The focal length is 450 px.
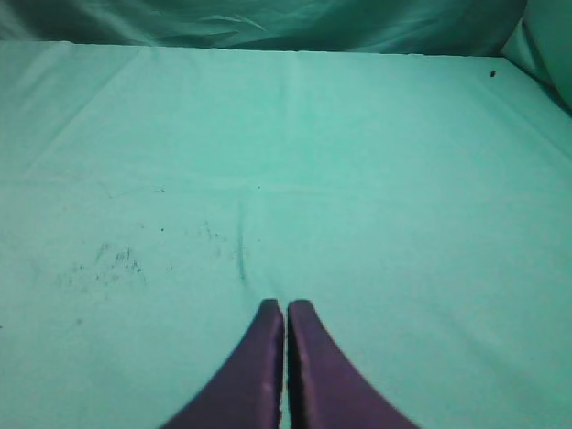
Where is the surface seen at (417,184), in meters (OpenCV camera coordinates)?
(0.117, -0.027, 0.401)

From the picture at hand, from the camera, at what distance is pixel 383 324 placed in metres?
0.288

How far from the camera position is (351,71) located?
0.592 m

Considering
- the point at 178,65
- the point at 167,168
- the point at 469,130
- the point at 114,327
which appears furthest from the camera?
the point at 178,65

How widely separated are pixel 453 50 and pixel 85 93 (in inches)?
20.25

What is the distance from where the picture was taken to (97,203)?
0.384 meters

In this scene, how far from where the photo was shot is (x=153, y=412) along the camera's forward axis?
24.5 cm

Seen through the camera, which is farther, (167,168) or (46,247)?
(167,168)

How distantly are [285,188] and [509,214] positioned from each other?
18.6 cm

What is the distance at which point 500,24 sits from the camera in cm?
62.7

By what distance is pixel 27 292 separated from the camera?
308mm

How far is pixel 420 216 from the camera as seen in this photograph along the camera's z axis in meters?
0.368

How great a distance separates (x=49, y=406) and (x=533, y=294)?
11.92 inches

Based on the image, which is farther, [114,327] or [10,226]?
[10,226]

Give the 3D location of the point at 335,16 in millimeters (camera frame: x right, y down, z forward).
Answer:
(71, -289, 649)

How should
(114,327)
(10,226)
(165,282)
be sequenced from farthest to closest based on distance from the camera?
(10,226) > (165,282) > (114,327)

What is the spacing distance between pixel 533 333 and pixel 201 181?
0.281 metres

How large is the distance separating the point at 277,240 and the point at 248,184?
0.253 ft

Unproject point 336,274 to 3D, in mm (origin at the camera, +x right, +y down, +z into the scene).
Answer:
(36, 42, 320)

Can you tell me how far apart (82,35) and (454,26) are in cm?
56.0

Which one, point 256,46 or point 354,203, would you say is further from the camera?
point 256,46

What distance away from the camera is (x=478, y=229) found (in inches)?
14.04

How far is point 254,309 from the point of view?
0.975ft
